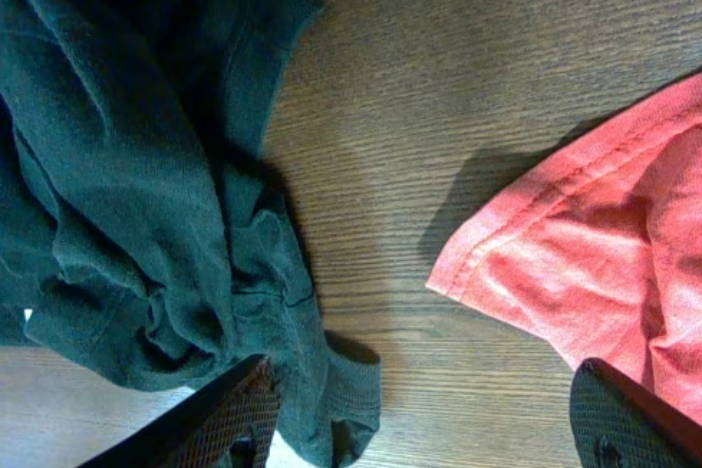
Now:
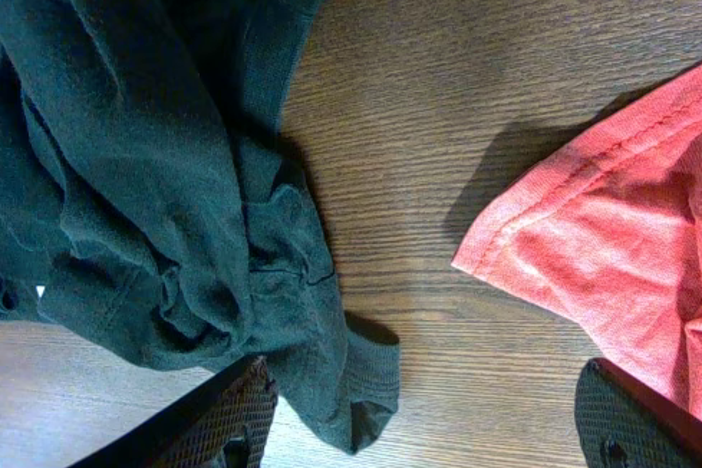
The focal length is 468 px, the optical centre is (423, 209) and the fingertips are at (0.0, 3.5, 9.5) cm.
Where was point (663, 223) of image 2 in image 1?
[624, 244]
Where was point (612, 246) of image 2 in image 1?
[576, 266]
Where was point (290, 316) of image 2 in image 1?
[272, 337]
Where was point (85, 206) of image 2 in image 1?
[77, 232]
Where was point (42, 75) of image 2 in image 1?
[33, 112]
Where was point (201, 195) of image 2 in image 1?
[186, 221]
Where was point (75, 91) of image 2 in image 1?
[64, 127]
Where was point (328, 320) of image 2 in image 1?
[307, 341]
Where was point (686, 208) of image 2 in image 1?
[644, 230]
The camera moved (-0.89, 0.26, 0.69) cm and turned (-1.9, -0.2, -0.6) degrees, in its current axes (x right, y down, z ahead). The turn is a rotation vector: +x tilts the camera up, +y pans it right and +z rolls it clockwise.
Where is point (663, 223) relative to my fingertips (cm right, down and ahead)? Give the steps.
In image 1: (624, 244)
Lens distortion: small
Corrected for the turn = (624, 244) rotated by (1.9, 0.2, 0.6) degrees = (625, 231)
Disparity in x = 625 - 663 = -38 px
Pixels from centre = 625 - 423 = 202 px
Depth = (focal length * move right - pixels from centre * move ahead) / disparity = (468 * (-0.89) - 202 * 0.69) / (-38) = (-416.52 - 139.38) / (-38) = -555.9 / (-38) = 14.6 cm
Right of the camera = (x - centre x) * depth / focal length = (663 - 423) * 14.6 / 468 = 7.5 cm
Down from the camera = (y - centre y) * depth / focal length = (223 - 209) * 14.6 / 468 = 0.4 cm
From the fingertips = (right, down, depth) - fingertips = (7.5, 0.4, 14.6) - (0.0, 3.5, 9.5) = (7.5, -3.1, 5.1) cm
If I closed now, would that point be between the fingertips? no
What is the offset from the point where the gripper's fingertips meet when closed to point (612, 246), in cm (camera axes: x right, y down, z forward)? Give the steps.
In image 1: (576, 266)
Lens distortion: small
Corrected for the turn = (576, 266) rotated by (1.9, 0.2, 0.6) degrees = (577, 252)
Disparity in x = 577 - 612 = -35 px
Pixels from centre = 577 - 423 = 154 px
Depth = (focal length * move right - pixels from centre * move ahead) / disparity = (468 * (-0.89) - 154 * 0.69) / (-35) = (-416.52 - 106.26) / (-35) = -522.78 / (-35) = 14.9 cm
Right of the camera = (x - centre x) * depth / focal length = (612 - 423) * 14.9 / 468 = 6.0 cm
Down from the camera = (y - centre y) * depth / focal length = (246 - 209) * 14.9 / 468 = 1.2 cm
From the fingertips = (right, down, depth) - fingertips = (6.0, 1.2, 14.9) - (0.0, 3.5, 9.5) = (6.0, -2.3, 5.4) cm
If I closed now, would that point be between the fingertips? no
